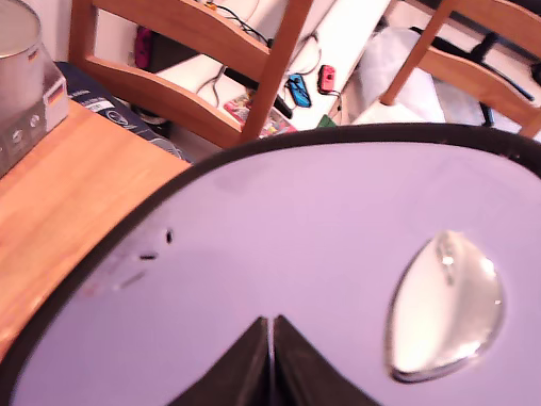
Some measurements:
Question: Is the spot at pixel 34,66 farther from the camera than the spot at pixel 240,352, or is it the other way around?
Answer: the spot at pixel 34,66

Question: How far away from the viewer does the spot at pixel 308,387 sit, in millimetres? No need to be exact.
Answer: around 90 millimeters

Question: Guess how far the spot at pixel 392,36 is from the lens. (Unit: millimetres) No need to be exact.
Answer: around 1852 millimeters

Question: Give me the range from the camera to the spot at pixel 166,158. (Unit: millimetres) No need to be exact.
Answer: around 549 millimeters

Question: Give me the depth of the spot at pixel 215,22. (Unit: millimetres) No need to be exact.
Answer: around 677 millimeters

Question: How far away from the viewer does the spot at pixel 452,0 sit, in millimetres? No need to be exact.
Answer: around 991 millimeters

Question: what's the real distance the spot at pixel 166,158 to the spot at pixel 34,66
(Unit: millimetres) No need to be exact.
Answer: around 164 millimeters

